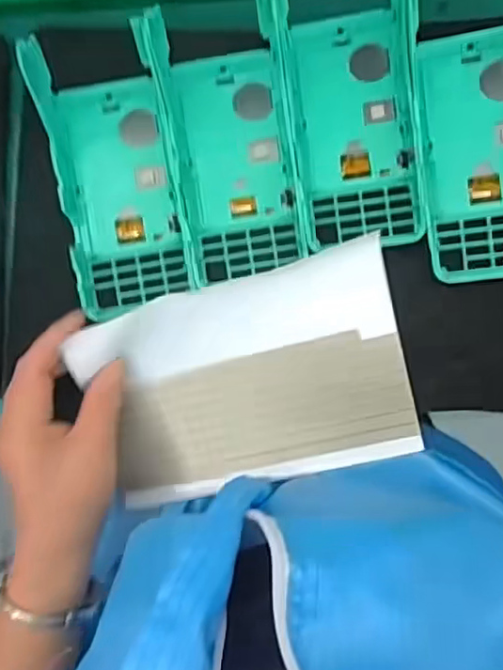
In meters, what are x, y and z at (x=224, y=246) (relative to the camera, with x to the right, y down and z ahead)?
(-0.018, -0.058, 0.395)

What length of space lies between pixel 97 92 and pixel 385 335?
246mm

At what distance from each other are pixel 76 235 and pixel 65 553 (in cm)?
19.7

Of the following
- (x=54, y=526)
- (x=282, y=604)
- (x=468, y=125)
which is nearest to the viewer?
(x=282, y=604)

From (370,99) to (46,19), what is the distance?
0.228 m

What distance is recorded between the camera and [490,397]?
1.188 ft

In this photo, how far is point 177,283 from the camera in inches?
15.61

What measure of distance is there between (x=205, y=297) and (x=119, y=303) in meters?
0.062

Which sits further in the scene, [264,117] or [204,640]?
[264,117]

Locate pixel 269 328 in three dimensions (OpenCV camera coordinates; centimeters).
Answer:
(1.1, -0.4, 38.4)

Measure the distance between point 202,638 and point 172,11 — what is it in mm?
431

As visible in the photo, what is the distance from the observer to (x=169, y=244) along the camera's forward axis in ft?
1.298

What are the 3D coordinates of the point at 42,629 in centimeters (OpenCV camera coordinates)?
(-12.0, 17.0, 34.5)

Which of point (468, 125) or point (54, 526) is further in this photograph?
point (468, 125)

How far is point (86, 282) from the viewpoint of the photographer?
0.392 metres

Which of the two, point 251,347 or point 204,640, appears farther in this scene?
point 251,347

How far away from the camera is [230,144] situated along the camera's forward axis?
395mm

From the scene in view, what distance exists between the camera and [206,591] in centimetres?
20.9

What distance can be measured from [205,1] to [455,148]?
228mm

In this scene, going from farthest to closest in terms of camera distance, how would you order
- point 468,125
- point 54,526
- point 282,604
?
point 468,125 > point 54,526 > point 282,604

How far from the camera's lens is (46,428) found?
33.4 centimetres

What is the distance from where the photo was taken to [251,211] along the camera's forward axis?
39.4 cm

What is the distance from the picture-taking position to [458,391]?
1.200 ft
